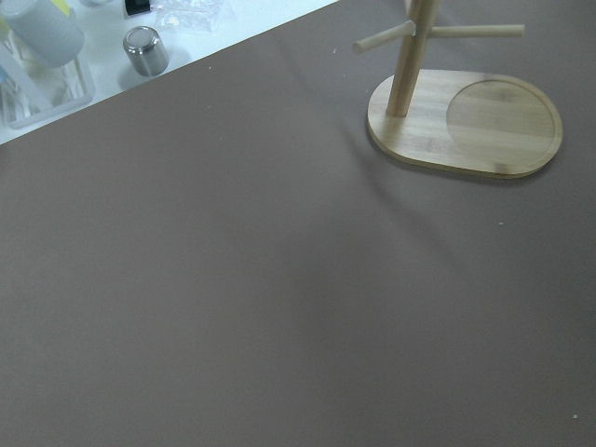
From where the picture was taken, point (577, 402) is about 38.4 centimetres away.
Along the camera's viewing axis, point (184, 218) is 47.5 centimetres out.
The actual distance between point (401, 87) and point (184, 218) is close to 27.2 centimetres.
